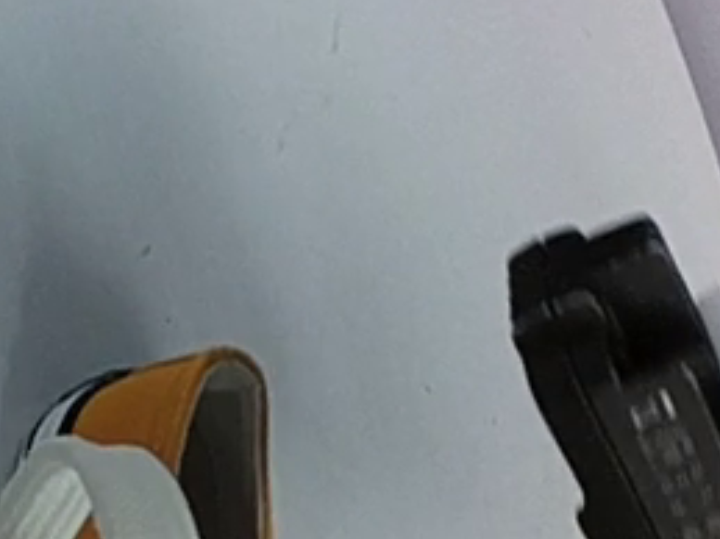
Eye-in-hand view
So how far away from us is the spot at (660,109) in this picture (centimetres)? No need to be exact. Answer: 62 centimetres from the camera.
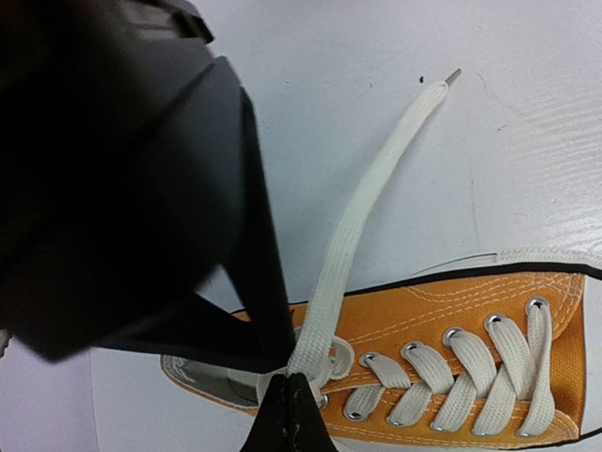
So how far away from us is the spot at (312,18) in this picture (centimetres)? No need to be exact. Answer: 25 centimetres from the camera.
